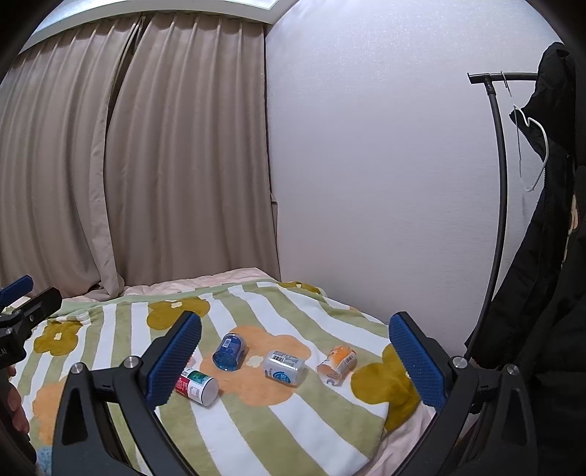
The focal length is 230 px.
1. Say the depth of the spot at x=395, y=188.
about 26.2 inches
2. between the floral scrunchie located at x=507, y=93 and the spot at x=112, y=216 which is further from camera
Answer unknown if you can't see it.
unknown
3. Find a striped flower blanket and give the pixel. Answer unknown if you can't see it.
x=278, y=421
4. Is a silver-white cup visible? Return a boolean.
true
5. Between the spot at x=210, y=354 and the blue cup located at x=229, y=352, how far is it? Answer unknown if you can't see it.
about 3.4 inches
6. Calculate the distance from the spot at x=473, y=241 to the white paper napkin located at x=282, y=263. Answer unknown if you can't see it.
unknown
